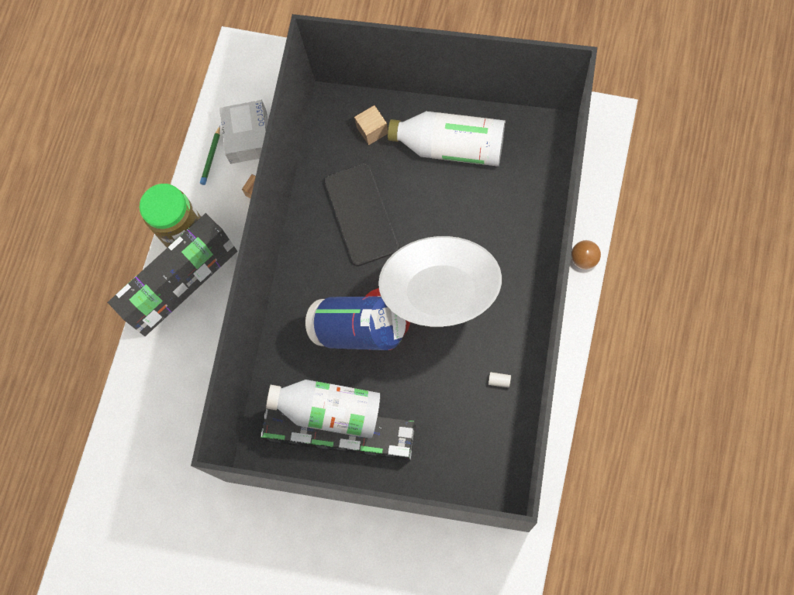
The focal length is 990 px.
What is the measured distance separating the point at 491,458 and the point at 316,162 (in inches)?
19.26

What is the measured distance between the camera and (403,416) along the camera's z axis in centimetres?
131.0

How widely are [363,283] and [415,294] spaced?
6.00 inches

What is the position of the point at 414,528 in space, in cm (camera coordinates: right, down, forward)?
(2.2, 29.7, 127.1)

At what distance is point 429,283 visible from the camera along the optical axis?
1.243 m

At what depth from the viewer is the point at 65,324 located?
205.9cm

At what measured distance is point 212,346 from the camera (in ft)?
4.465

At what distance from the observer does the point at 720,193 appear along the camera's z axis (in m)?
2.034

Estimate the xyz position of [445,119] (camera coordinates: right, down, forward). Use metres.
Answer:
(0.067, -0.245, 1.362)

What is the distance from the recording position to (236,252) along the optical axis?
1395 mm

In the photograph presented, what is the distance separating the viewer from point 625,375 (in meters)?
1.941

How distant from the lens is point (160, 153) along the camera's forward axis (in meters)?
2.156

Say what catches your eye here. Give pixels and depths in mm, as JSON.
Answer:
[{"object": "plate", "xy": [440, 281], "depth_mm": 1243}]

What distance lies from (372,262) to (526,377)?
0.868 feet

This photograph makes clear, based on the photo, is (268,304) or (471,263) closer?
(471,263)

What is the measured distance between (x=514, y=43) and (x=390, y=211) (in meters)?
0.287

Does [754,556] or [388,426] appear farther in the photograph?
[754,556]
